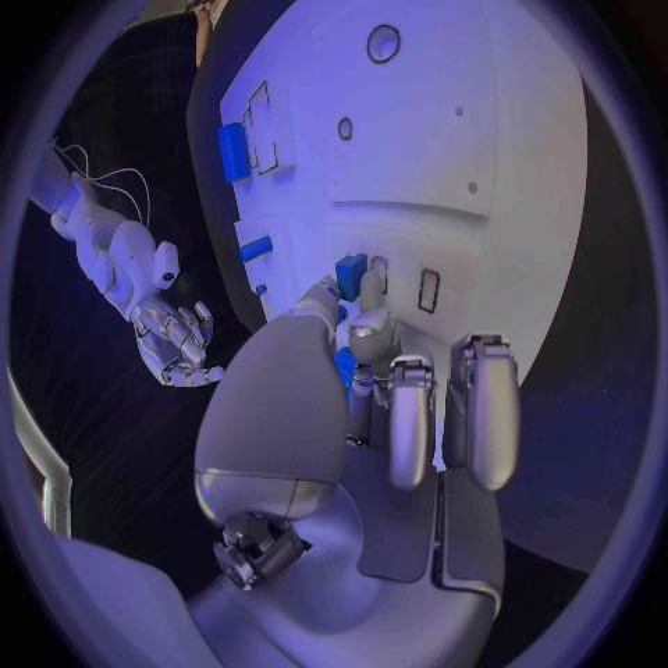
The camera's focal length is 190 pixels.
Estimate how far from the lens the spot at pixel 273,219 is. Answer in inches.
7.6 inches.
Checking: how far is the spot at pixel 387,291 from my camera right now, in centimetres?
13.7 centimetres.
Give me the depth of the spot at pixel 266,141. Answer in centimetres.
13.4 centimetres.
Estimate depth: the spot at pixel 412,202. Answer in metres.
0.094 metres.
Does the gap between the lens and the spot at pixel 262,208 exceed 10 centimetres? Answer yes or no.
Yes.
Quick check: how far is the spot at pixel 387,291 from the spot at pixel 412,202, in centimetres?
5.5 centimetres.
